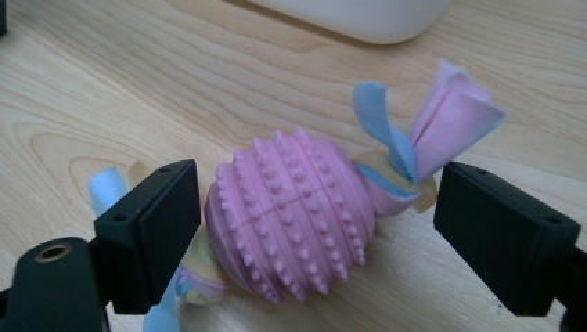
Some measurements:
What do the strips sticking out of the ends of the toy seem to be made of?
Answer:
They seem to be made of soft fabric.
From the camera, how far is the spot at pixel (417, 75)?
Answer:
16.0 centimeters from the camera.
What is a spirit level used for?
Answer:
A spirit level is used to check whether a surface is perfectly horizontal or vertical.
is the spot at pixel (25, 69) behind the pink studded ball toy at (294, 213) depth-wise
(yes/no)
Answer:
yes
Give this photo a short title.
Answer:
Studded toy between gripper fingers
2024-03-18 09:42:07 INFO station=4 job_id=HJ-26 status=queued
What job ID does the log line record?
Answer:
The job ID recorded is HJ-26.
If you measured straight from the spot at pixel (417, 75) to the pink studded ball toy at (294, 213) with a ruler, what would you get?
Answer:
About 12.5 centimeters apart.
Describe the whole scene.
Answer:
A pink, bumpy toy with pastel strips coming out of both ends lies on a pale wood-grain surface. Dark gripper fingers reach in from the left and right sides. Part of a white object shows at the top edge.
